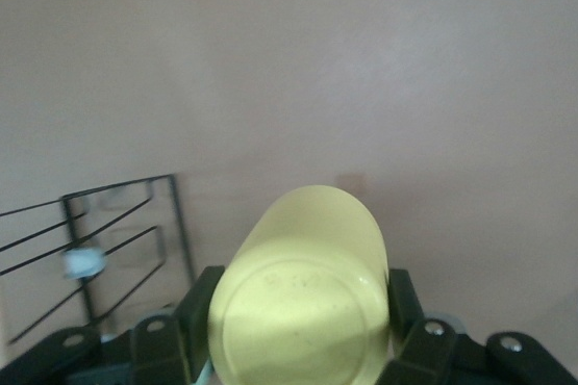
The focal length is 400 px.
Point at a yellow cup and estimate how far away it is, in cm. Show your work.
Location: (299, 309)
Endpoints: (217, 287), (385, 287)
Apparent size = 385 − 217 = 168 px
Physical size ≈ 5.3 cm
Distance from the camera = focal length × physical size / apparent size = 400 × 5.3 / 168 = 12.6 cm
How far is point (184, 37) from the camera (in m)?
0.43
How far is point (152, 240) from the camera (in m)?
0.45
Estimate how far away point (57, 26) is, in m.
0.45
